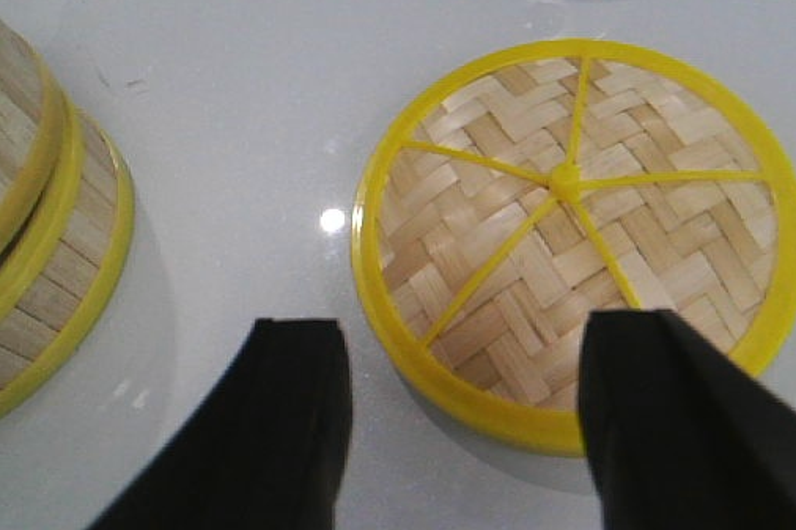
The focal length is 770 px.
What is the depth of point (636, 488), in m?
0.079
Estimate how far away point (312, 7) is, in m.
0.516
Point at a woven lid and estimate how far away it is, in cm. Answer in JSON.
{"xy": [565, 180], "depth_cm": 36.9}
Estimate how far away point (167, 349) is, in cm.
39.7
